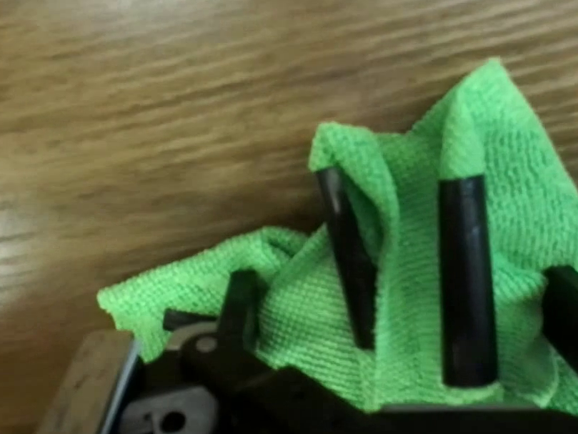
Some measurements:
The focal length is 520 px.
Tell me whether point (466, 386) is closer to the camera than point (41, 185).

Yep

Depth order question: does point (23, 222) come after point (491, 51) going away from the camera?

Yep

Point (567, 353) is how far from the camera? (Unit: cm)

I'd say 14.3 cm.

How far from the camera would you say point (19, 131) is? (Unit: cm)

Approximately 16.2 cm.

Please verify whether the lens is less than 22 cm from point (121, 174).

Yep

